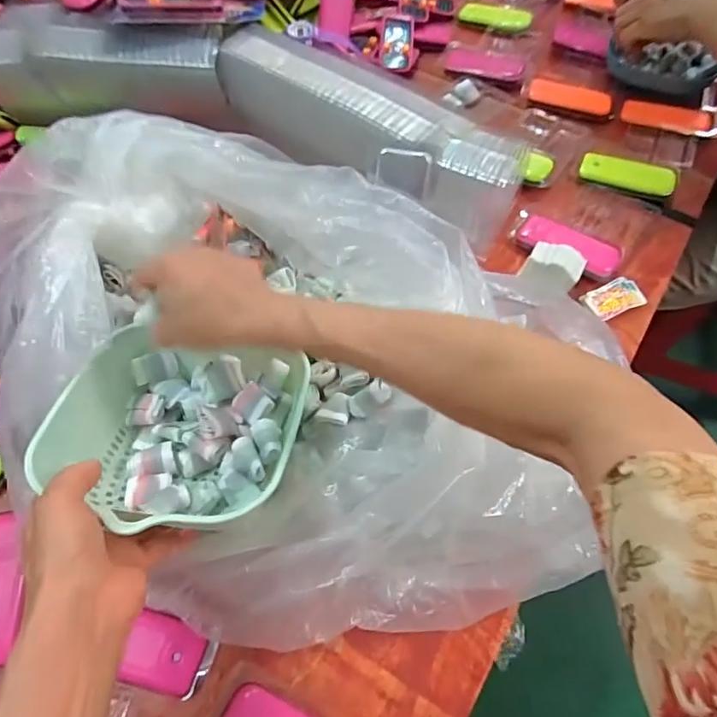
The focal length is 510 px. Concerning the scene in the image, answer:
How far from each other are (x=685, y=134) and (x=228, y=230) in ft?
1.873

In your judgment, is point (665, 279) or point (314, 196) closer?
point (314, 196)

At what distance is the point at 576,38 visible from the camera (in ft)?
2.432

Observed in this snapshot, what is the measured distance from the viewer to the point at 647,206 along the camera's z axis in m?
0.566

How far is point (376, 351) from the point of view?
279 mm

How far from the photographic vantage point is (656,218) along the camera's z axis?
55.7 centimetres

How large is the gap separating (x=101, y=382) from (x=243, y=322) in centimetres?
14.5

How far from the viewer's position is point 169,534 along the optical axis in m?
0.350

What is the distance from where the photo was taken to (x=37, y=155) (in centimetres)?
37.5

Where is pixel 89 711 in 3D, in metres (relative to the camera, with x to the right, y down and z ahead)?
(-0.124, 0.163, 0.236)

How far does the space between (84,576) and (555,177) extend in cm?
59.4

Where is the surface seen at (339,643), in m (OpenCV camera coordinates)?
(-0.014, 0.212, 0.374)

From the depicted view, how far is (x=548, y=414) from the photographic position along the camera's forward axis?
24.6 cm

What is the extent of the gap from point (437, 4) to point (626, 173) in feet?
1.378

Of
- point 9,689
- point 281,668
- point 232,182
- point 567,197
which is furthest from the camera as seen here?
point 567,197

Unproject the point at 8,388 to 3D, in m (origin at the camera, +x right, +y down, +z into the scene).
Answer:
(-0.244, 0.021, 0.361)

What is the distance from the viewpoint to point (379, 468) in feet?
1.216

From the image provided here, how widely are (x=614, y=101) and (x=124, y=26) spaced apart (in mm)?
588

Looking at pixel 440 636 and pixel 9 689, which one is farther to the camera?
pixel 440 636

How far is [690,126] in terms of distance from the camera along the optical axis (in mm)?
631

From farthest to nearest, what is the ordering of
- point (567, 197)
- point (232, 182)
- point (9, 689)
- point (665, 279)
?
1. point (567, 197)
2. point (665, 279)
3. point (232, 182)
4. point (9, 689)

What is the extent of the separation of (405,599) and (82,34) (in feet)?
2.054

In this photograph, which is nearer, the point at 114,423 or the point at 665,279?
the point at 114,423
